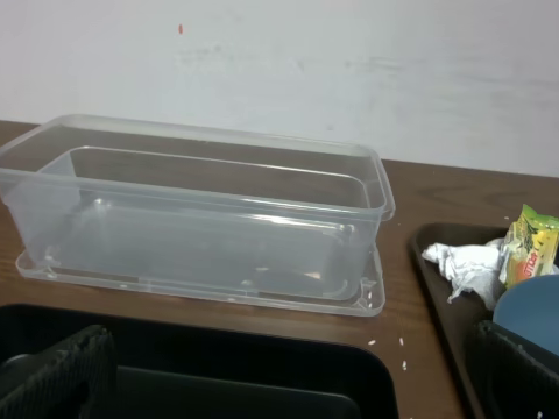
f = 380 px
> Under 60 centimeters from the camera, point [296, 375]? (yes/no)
Yes
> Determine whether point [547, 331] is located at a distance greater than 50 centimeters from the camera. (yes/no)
No
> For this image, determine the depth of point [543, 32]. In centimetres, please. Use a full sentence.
Point [543, 32] has a depth from the camera of 50.5 centimeters.
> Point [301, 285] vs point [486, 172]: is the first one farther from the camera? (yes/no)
No
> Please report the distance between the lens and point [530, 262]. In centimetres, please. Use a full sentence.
From the viewpoint of this photo, point [530, 262] is 32.9 centimeters away.
